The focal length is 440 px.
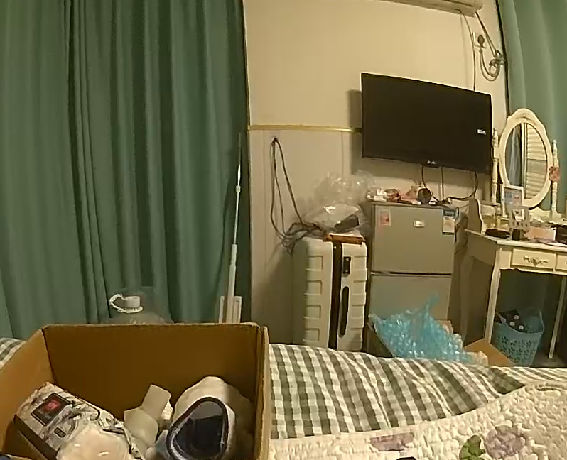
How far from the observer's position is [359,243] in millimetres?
1761

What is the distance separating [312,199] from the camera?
6.942ft

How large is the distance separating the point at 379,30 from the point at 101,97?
4.734 feet

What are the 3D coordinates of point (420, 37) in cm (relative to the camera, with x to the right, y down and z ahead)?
(74.0, -103.0, 206.8)

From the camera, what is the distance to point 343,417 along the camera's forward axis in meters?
0.410

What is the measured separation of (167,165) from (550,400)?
2.016 meters

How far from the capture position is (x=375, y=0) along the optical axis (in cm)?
205.2

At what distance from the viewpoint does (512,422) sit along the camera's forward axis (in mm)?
355

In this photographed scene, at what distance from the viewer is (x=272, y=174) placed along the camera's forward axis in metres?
2.117

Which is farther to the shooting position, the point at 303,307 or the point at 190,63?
the point at 190,63

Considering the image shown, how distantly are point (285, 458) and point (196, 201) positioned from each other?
74.51 inches

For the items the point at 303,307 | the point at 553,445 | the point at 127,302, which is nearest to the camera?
the point at 553,445

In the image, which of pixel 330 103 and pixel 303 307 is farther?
pixel 330 103

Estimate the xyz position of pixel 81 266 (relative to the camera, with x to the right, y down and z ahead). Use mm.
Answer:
(-1017, 160, 2053)

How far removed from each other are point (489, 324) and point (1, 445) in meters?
1.965

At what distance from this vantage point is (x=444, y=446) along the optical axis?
0.352 meters

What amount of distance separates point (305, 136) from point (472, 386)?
5.766 feet

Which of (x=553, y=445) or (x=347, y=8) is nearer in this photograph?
(x=553, y=445)

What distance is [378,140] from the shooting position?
81.24 inches

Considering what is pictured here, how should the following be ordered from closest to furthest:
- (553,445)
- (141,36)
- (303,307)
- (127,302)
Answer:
(553,445)
(127,302)
(303,307)
(141,36)

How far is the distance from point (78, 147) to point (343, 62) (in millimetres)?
1368

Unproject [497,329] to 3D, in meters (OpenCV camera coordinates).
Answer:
(1.028, 0.405, 1.862)

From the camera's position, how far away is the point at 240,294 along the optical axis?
2155 millimetres
